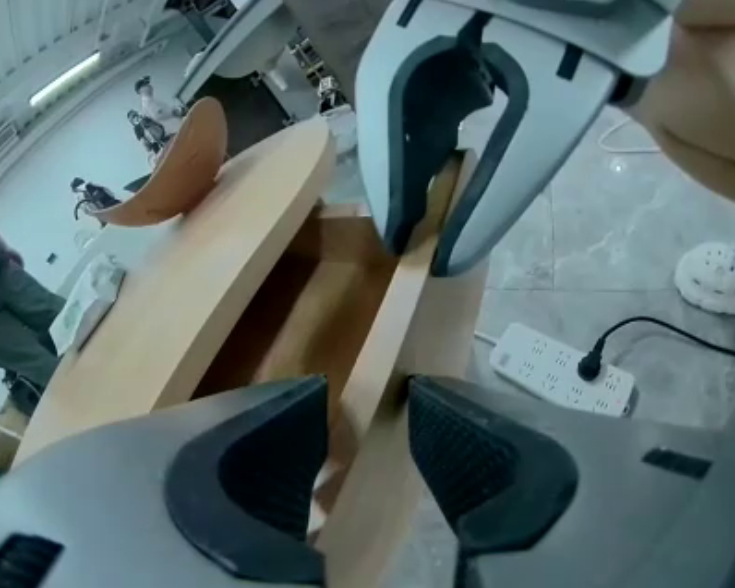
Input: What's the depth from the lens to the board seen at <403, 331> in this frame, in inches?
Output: Roughly 4.3 in
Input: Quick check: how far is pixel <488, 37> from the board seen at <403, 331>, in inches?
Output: Roughly 4.5 in
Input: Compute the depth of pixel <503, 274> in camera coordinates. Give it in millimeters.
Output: Roughly 559 mm
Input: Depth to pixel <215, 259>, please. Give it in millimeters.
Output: Roughly 164 mm
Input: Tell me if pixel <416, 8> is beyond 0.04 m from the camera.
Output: Yes
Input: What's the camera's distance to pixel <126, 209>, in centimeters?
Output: Roughly 25.4 cm
